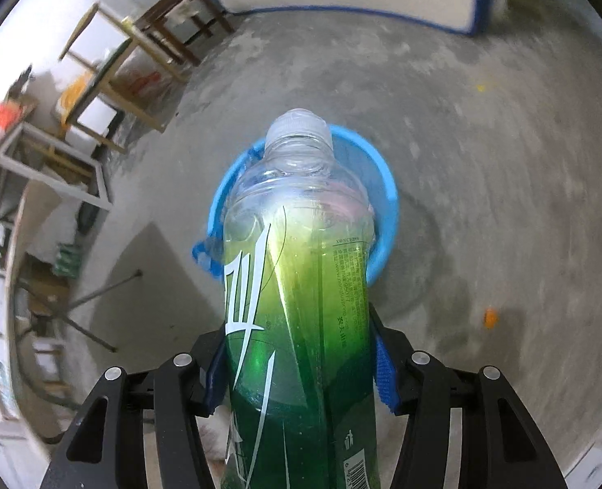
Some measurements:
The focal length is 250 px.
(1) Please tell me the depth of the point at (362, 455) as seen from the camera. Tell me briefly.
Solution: From the viewpoint of this photo, the point at (362, 455) is 2.8 inches away.
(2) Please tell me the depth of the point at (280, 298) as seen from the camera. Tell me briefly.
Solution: From the viewpoint of this photo, the point at (280, 298) is 2.9 inches away.
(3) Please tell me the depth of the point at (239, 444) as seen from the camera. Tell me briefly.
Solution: From the viewpoint of this photo, the point at (239, 444) is 2.6 inches away.
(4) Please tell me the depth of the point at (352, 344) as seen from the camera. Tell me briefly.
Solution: From the viewpoint of this photo, the point at (352, 344) is 3.2 inches away.
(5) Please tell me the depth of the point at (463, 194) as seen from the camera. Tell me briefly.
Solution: From the viewpoint of this photo, the point at (463, 194) is 15.6 inches away.
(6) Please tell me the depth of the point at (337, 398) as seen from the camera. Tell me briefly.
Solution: From the viewpoint of this photo, the point at (337, 398) is 2.9 inches away.
